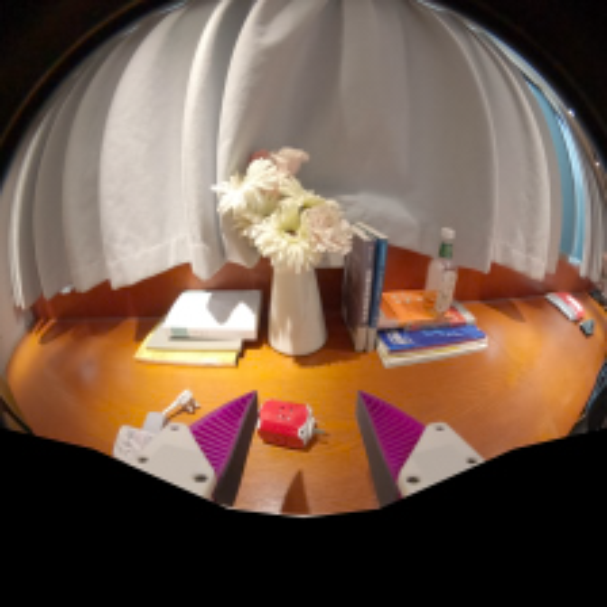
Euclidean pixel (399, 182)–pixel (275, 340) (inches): 18.8
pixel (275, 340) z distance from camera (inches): 19.4
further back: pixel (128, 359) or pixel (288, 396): pixel (128, 359)
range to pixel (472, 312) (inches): 23.1
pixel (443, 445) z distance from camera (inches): 3.0
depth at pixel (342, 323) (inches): 23.0
